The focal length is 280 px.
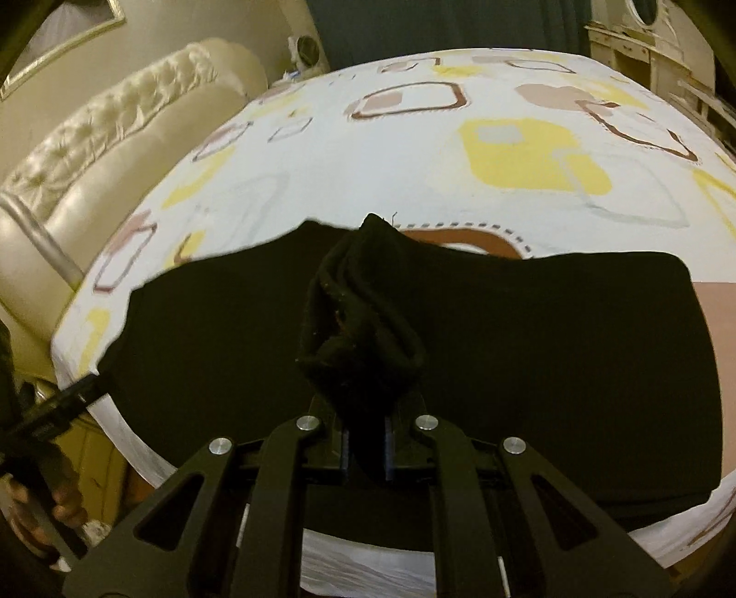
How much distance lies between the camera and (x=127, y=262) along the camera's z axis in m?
0.472

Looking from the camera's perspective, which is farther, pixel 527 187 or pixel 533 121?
pixel 533 121

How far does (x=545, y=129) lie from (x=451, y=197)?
0.781 ft

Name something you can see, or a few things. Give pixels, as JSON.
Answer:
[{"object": "pants", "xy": [364, 313]}]

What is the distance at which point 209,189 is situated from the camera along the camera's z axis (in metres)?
0.518

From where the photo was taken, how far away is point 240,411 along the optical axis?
0.578 feet

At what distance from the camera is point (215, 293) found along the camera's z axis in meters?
0.247

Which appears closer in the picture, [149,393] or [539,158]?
[149,393]

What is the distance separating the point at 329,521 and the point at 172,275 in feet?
1.063

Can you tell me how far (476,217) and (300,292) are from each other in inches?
6.55

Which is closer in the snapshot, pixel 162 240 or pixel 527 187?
pixel 527 187

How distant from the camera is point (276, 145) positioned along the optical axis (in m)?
0.537

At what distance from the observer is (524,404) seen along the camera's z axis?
0.416ft

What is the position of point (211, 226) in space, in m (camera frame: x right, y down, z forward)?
(-0.252, -0.114, 0.397)

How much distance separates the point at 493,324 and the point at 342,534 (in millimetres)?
147

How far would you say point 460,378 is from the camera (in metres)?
0.145

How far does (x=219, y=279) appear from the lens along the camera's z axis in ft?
0.838

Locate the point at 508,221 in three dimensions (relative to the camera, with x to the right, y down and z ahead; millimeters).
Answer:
(124, -67, 224)
